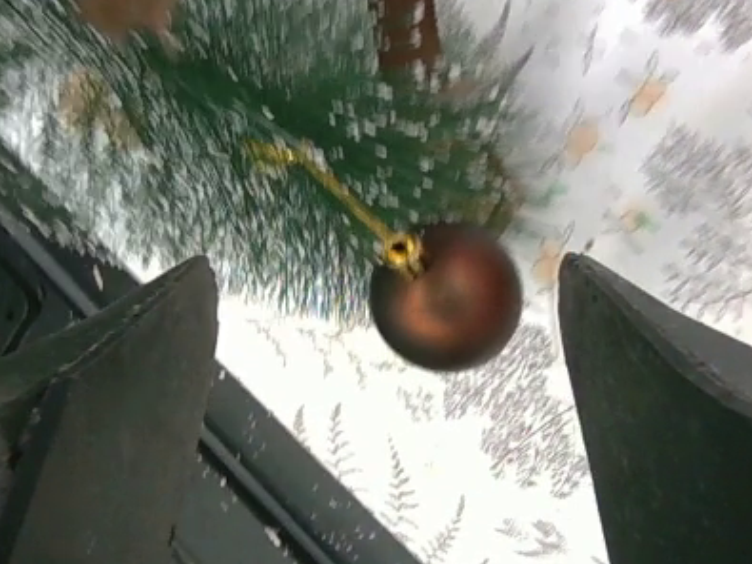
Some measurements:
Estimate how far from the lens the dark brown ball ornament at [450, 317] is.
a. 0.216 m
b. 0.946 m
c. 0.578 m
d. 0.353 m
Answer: a.
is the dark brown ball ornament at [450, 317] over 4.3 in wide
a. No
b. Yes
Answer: a.
